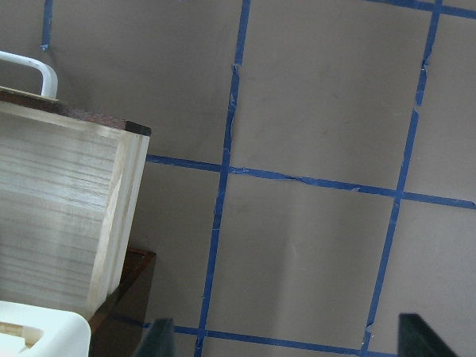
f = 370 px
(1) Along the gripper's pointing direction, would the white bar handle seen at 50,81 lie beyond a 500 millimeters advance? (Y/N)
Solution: N
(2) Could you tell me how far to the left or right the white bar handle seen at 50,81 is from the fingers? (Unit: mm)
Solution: left 200
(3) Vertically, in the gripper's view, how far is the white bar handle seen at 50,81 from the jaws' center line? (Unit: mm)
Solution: up 139
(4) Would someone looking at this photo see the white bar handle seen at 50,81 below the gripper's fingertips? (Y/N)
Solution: N
